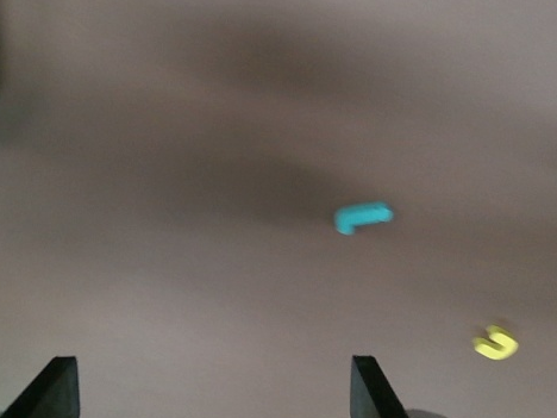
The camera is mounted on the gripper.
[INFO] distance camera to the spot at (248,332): 35cm
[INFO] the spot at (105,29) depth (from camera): 23cm
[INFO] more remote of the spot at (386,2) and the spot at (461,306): the spot at (461,306)
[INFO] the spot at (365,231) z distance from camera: 30cm
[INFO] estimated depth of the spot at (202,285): 32cm
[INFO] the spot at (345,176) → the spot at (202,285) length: 13cm
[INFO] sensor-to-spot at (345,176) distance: 28cm
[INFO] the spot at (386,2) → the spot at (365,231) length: 14cm
